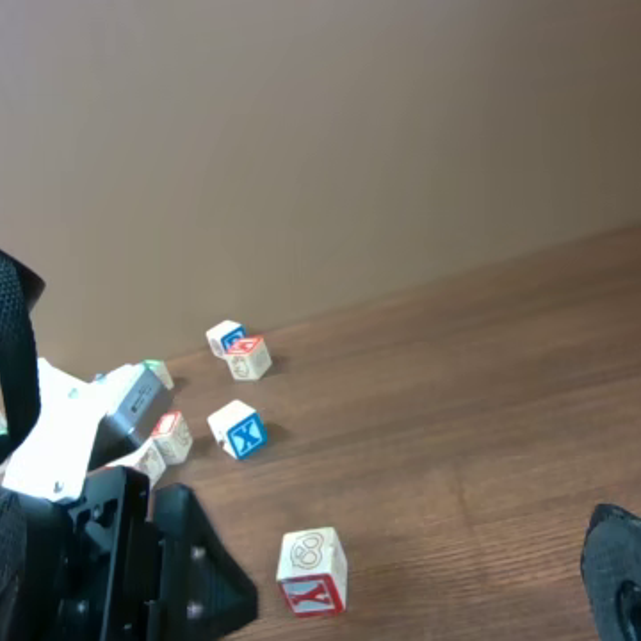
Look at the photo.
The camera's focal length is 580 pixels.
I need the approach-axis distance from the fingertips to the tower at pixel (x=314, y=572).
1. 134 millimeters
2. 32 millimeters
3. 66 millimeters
1
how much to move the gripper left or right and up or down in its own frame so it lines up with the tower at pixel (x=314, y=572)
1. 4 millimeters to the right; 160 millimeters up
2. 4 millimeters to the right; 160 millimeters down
2
